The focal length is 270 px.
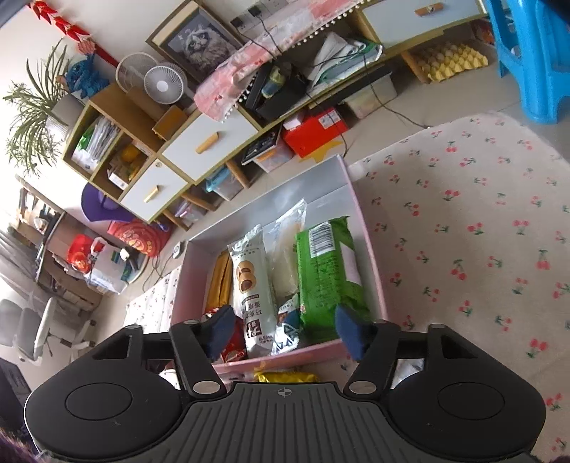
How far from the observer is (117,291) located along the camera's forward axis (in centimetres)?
161.2

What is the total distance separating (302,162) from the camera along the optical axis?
983 mm

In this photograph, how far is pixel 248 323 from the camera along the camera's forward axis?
0.235 m

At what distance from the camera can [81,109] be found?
2.708ft

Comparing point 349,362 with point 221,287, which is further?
point 221,287

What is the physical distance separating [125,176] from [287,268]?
1.152 metres

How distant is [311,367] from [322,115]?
868 mm

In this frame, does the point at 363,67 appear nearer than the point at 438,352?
No

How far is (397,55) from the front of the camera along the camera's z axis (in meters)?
0.720

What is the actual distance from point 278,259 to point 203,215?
1106mm

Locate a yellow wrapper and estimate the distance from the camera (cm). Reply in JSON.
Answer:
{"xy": [285, 376], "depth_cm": 20.0}

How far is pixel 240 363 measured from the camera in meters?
0.203

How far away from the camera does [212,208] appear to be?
123.3cm

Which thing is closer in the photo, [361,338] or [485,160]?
[361,338]

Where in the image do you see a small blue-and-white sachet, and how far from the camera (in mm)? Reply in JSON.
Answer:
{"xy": [288, 327], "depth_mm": 204}

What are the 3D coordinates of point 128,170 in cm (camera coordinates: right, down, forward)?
(-75.2, -36.1, 107.9)

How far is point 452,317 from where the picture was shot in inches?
6.38

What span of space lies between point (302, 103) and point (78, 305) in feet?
8.507

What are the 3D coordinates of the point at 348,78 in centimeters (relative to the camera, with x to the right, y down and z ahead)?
(20.4, -54.3, 72.7)
